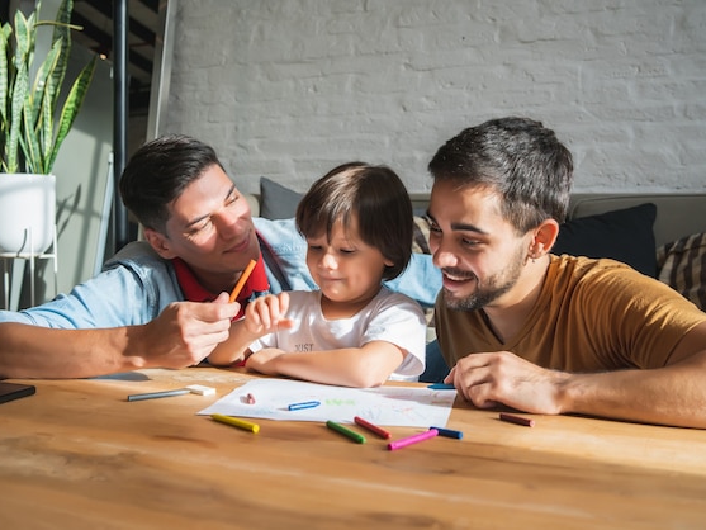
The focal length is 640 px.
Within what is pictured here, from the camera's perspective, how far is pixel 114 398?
0.91 metres

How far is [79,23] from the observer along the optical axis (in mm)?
3101

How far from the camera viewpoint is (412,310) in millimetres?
1251

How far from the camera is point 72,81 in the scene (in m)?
3.23

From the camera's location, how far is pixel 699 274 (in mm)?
1793

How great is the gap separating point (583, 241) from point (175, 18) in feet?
7.48

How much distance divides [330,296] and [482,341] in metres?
0.31

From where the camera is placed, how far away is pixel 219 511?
1.72 feet

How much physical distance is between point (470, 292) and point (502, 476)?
1.82ft

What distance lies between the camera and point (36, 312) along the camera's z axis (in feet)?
4.10

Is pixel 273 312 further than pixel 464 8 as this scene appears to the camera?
No

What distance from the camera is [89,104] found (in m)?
3.29

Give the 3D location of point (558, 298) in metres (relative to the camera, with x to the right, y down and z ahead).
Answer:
(0.37, 0.06, 1.18)

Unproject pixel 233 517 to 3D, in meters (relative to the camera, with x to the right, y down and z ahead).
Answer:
(-0.10, 0.20, 0.51)

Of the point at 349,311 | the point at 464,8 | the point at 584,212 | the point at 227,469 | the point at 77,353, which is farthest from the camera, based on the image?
the point at 464,8

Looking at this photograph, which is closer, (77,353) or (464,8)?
(77,353)

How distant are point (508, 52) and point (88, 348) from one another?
2.13m

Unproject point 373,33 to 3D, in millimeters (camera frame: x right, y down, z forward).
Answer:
(88, -1011, 2805)

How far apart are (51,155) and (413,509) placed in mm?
2576

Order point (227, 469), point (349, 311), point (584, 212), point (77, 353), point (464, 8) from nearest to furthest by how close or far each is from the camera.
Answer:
point (227, 469), point (77, 353), point (349, 311), point (584, 212), point (464, 8)

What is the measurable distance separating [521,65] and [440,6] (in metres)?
0.43

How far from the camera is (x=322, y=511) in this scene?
0.52m

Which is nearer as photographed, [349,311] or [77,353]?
[77,353]
